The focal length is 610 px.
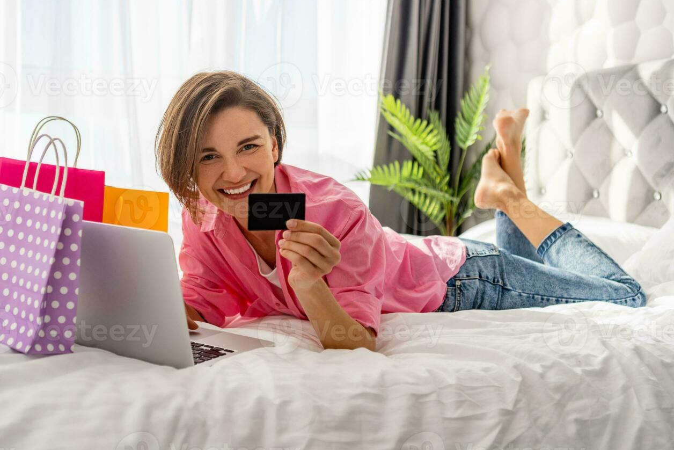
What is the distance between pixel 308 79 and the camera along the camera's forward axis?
10.5ft

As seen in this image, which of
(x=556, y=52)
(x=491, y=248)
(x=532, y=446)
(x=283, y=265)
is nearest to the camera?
(x=532, y=446)

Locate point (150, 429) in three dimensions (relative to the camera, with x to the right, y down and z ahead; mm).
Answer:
(-241, 265, 783)

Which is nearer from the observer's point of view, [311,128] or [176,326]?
[176,326]

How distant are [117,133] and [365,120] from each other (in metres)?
1.36

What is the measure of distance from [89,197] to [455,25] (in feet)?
8.60

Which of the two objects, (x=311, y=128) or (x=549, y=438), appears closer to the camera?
(x=549, y=438)

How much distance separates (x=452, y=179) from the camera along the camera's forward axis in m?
3.47

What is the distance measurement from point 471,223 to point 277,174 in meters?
2.23

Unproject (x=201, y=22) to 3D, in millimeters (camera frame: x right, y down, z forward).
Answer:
(-637, -950, 2857)

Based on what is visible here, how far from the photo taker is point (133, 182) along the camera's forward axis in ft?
8.94

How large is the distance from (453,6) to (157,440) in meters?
3.19

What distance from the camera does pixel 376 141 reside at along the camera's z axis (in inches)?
132

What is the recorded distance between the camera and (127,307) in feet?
3.24

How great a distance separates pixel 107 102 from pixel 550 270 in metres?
1.96

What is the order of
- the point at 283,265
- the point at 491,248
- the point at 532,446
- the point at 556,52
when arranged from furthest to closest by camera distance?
the point at 556,52 → the point at 491,248 → the point at 283,265 → the point at 532,446

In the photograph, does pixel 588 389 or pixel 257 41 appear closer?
pixel 588 389

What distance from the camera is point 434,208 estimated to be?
3184 millimetres

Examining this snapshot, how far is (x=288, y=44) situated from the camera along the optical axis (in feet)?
10.2

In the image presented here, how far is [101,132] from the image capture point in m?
2.66

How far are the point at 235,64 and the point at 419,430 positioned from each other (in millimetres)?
2421

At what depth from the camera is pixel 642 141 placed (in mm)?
2260

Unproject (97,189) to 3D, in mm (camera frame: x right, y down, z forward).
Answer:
(-559, -83, 1409)
